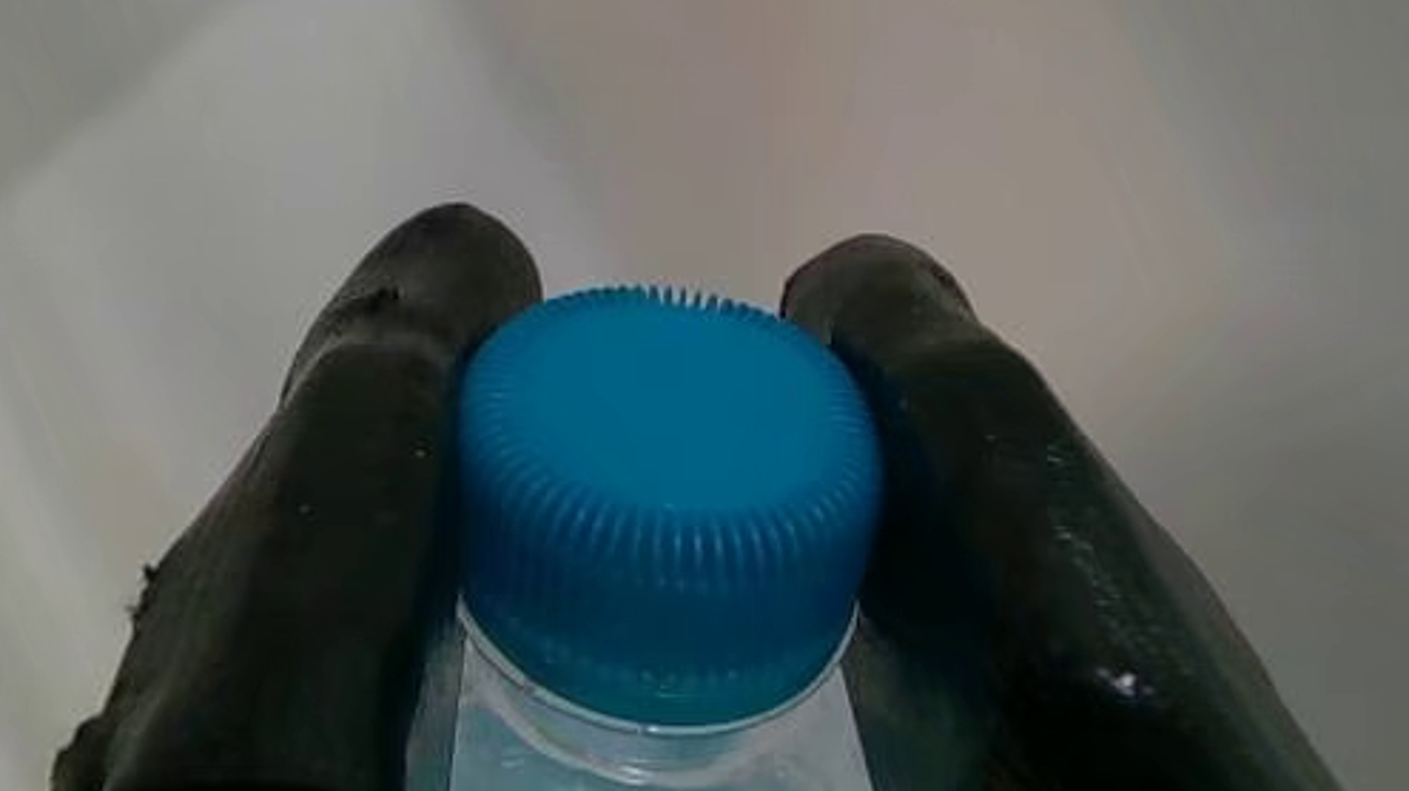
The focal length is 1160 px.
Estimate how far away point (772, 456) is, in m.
0.070
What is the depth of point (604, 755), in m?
0.076
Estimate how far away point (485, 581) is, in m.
0.070
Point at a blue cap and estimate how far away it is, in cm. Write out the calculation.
Pixel: (670, 465)
Edges: (668, 291), (668, 724)
Size in the image = 724 - 291 = 433 px
Actual size ≈ 2.8 cm
Distance from the camera = focal length × actual size / size in the image = 1160 × 2.8 / 433 = 7.5 cm
